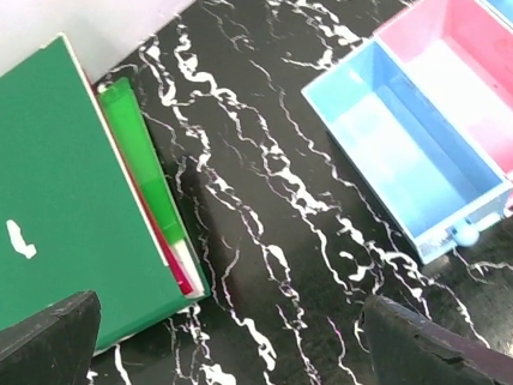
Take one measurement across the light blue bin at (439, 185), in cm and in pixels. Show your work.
Actual span ≈ 18.2 cm
Edge pixels: (345, 57), (477, 238)
Span in the image = √((477 - 345)² + (238 - 57)²) = 224 px
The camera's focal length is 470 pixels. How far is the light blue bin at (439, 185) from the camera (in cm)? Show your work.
Distance from the camera = focal length × actual span / span in the image = 470 × 18.2 / 224 = 38.2 cm
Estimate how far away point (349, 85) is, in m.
0.419
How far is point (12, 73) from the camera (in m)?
0.454
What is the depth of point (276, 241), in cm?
45.0
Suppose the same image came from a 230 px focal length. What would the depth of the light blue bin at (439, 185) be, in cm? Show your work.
Distance from the camera = focal length × actual span / span in the image = 230 × 18.2 / 224 = 18.7 cm
